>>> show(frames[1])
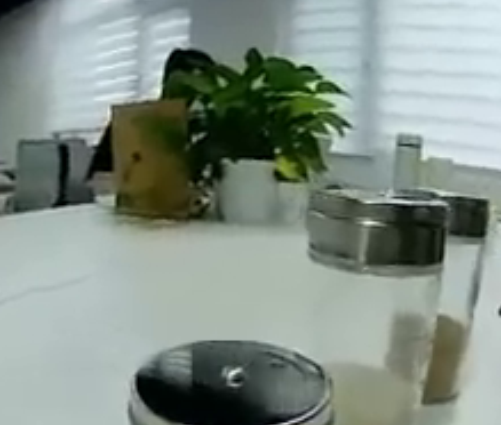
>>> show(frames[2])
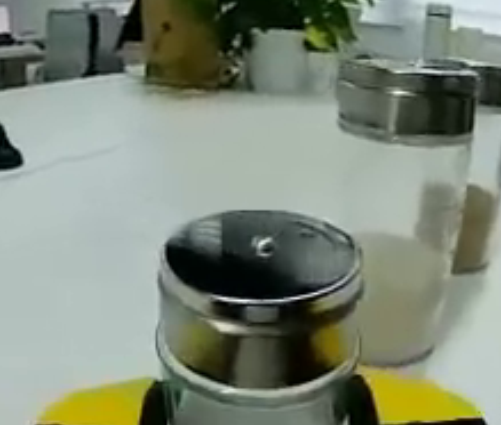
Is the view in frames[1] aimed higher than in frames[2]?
yes
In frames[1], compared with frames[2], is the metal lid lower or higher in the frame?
lower
